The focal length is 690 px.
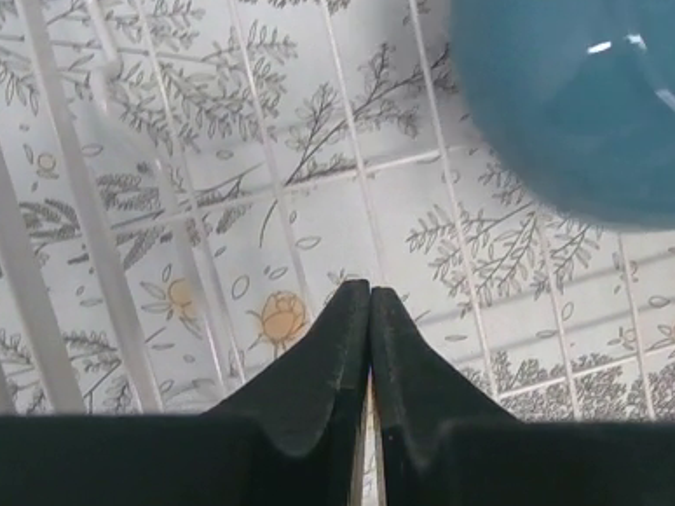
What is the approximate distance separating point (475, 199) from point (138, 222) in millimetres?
126

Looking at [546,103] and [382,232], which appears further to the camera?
[382,232]

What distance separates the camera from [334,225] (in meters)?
0.259

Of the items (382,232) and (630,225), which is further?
(382,232)

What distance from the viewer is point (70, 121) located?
0.246 m

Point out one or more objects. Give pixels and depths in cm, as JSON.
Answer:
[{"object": "blue bowl", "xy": [660, 9], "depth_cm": 14.5}]

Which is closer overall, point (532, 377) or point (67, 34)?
point (67, 34)

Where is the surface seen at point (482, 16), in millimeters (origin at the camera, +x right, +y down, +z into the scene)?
(36, -59, 165)

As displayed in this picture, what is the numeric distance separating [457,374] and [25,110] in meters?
0.208

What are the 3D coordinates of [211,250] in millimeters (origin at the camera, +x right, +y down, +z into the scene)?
(-46, -1, 259)

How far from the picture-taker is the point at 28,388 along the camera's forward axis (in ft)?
0.876

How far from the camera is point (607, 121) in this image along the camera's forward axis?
0.154m

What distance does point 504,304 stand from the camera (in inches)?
10.56

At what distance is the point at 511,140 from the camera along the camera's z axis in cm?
17.1

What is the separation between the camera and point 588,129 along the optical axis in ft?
0.514

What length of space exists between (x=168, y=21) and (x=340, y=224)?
95 millimetres

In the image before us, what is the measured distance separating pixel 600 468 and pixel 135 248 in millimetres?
241

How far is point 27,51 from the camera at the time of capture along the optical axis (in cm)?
24.0
